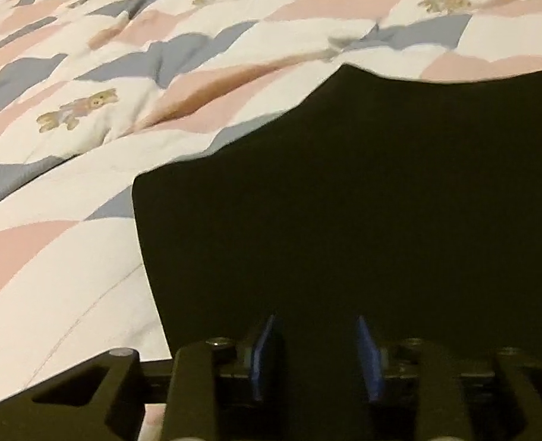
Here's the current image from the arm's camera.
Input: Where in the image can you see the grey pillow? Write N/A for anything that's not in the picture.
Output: N/A
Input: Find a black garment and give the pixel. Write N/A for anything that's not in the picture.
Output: (446, 203)
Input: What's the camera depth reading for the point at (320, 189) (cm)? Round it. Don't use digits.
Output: Twenty-one centimetres.
